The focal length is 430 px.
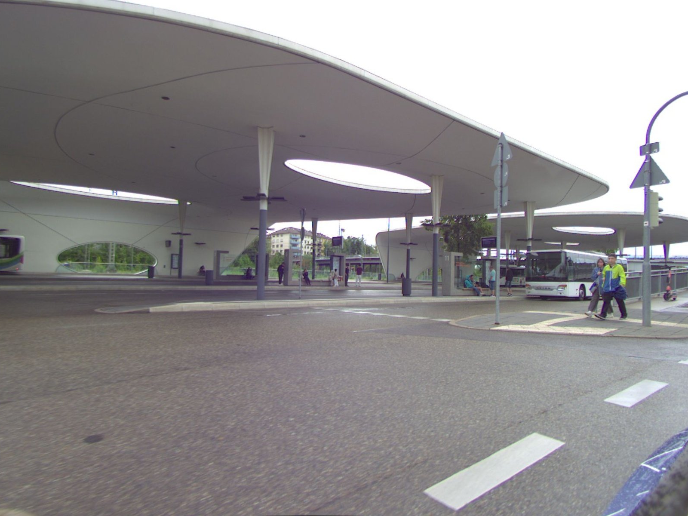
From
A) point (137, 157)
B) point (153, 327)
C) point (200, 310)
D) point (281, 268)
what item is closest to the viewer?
point (153, 327)

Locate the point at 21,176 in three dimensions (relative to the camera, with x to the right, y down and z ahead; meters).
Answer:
(-21.43, -5.18, 26.79)

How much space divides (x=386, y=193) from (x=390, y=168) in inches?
322

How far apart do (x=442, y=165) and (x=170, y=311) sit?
624 inches

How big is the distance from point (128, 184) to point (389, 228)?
40.7 m

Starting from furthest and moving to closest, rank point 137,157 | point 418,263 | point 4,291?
point 418,263 → point 137,157 → point 4,291

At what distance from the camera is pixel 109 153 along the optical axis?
20.8 meters

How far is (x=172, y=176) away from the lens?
1031 inches

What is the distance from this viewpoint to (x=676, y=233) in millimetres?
54142

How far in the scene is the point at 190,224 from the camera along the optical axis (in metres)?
46.3

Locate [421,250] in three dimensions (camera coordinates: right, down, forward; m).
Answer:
(13.03, -1.33, 74.17)

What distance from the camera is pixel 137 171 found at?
81.2 ft

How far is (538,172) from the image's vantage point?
2536 cm

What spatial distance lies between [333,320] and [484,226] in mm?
35330

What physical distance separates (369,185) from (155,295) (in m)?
18.7

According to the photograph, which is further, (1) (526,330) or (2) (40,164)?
(2) (40,164)

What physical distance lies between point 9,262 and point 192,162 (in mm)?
20757

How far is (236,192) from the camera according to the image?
1224 inches

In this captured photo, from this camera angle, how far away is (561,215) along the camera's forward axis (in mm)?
43975

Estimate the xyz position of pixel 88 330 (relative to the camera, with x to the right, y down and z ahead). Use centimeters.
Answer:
(-506, 139, 811)

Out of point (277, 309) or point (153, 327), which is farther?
point (277, 309)

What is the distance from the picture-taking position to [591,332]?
913cm

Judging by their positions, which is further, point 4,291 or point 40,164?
point 40,164
